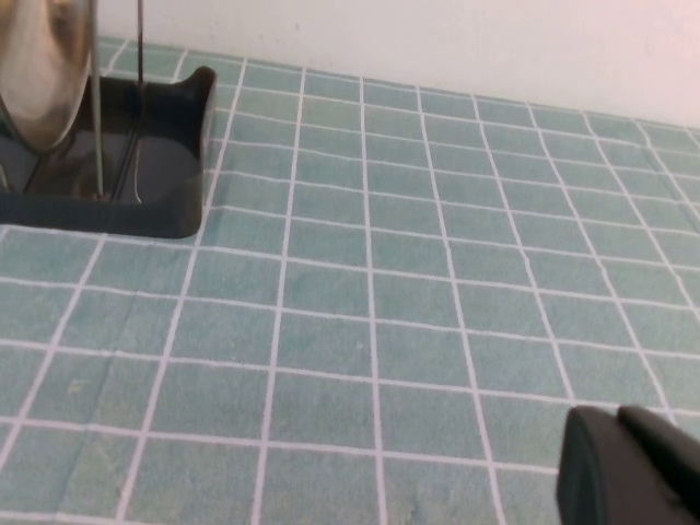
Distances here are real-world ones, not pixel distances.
1. The spot at pixel (225, 167) is how far from the spot at pixel (323, 55)? Roughly is fine. Reply in plain English.
The segment joining the spot at pixel (323, 55) and the spot at pixel (225, 167) has a length of 185 mm.
2. The spot at pixel (342, 448) is how far from the spot at pixel (138, 138)? Roughly is fine. Reply in plain English.
The segment joining the spot at pixel (138, 138) and the spot at pixel (342, 448) has a length of 264 mm.
3. The spot at pixel (63, 199) is how far from the spot at pixel (520, 468)? Roughly is fine. Reply in plain English.
The segment joining the spot at pixel (520, 468) and the spot at pixel (63, 199) has a length of 256 mm.
4. camera to the spot at pixel (520, 468) distance pls
Roughly is fine. Reply in plain English.
The range from the camera to the spot at pixel (520, 468) is 287 mm.
5. From where this photo was taken, how far away is the spot at pixel (342, 448)? Roughly is fine. Reply in plain English.
The camera depth at the spot at pixel (342, 448) is 278 mm.
6. Estimate depth: the spot at pixel (225, 167). Roughly is fine. Reply in plain English.
The estimated depth of the spot at pixel (225, 167) from the camera is 423 mm.
